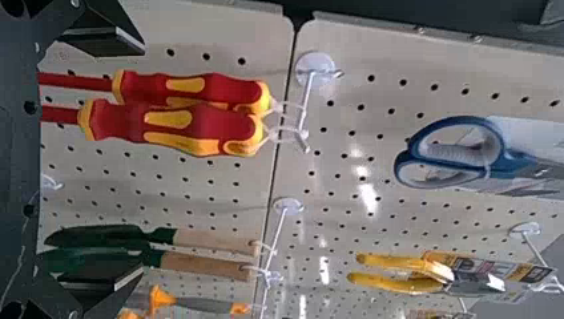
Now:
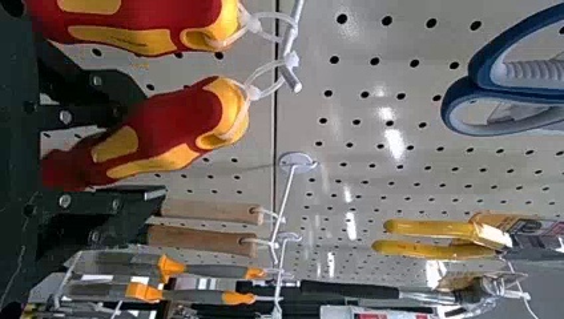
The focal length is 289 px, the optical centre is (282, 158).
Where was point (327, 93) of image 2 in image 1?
[316, 153]
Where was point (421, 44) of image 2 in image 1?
[384, 124]
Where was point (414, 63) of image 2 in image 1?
[379, 136]
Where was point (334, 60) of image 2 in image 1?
[323, 130]
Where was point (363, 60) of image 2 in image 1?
[344, 132]
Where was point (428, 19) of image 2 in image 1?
[389, 108]
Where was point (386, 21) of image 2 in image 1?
[360, 107]
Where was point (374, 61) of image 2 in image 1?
[351, 133]
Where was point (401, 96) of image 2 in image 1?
[371, 159]
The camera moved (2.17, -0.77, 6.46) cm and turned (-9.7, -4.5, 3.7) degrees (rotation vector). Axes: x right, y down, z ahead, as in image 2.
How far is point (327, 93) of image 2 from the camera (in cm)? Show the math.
Same point in image 1: (316, 153)
Lens distortion: small
Corrected for the turn = (316, 153) rotated by (9.7, 4.5, -3.7) degrees = (338, 100)
Shift in x = 338 − 327 = 11 px
Pixels from centre = 338 − 282 = 56 px
Depth = (focal length × move right − pixels from centre × move ahead) / shift = (289 × 2.17 − 56 × 6.46) / 11 = (627.13 − 361.76) / 11 = 265.37 / 11 = 24.1 cm
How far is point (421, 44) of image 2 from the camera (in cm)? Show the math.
Same point in image 1: (384, 124)
Lens distortion: small
Corrected for the turn = (384, 124) rotated by (9.7, 4.5, -3.7) degrees = (411, 63)
Shift in y = 63 − 44 = 19 px
Pixels from centre = 63 − 158 = -95 px
Depth = (focal length × move down − pixels from centre × move ahead) / shift = (289 × (-0.77) − (-95) × 6.46) / 19 = (-222.53 − (-613.7)) / 19 = 391.17 / 19 = 20.6 cm
